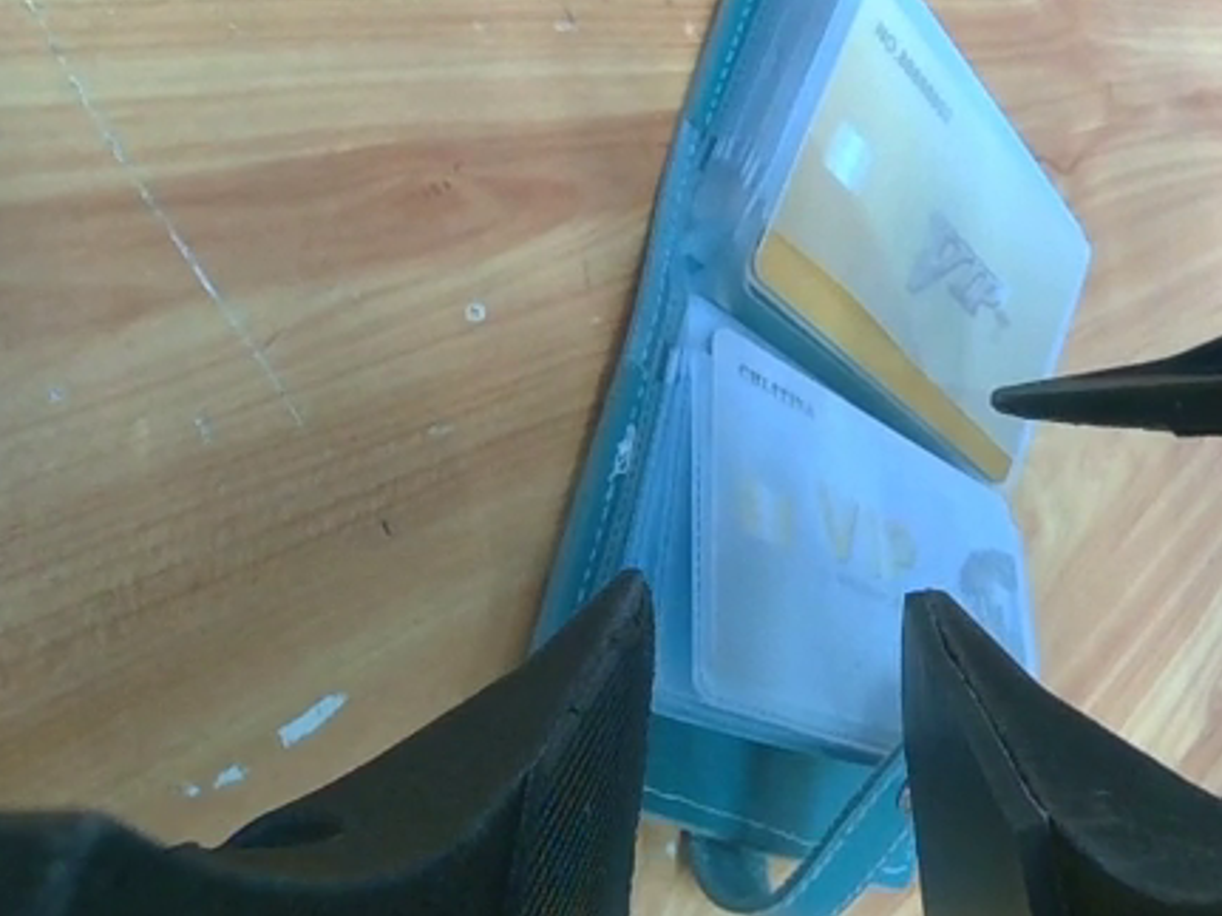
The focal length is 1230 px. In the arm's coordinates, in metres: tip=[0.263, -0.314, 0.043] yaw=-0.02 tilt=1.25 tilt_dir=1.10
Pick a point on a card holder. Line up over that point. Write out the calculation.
Card holder: pixel (772, 778)
Spot straight below the gripper: (577, 610)
Error right in the image ≈ 0.031 m
Error up in the image ≈ -0.023 m
Image right, in the arm's axes = (cos(yaw), sin(yaw)) = (cos(-0.02), sin(-0.02)) = (1.000, -0.020)
Image up, in the arm's axes = (-sin(yaw), cos(yaw)) = (0.020, 1.000)
Move = error right × image right + error up × image up = 0.031 × (1.000, -0.020) + (-0.023) × (0.020, 1.000) = (0.031, -0.024) m
New position = tip + move = (0.263, -0.314) + (0.031, -0.024) = (0.294, -0.338) m
Length of the move = √(0.031² + (-0.024)²) = 0.039 m
Lined up to begin with (within 0.02 m)? 0.039 ≥ 0.02, so no
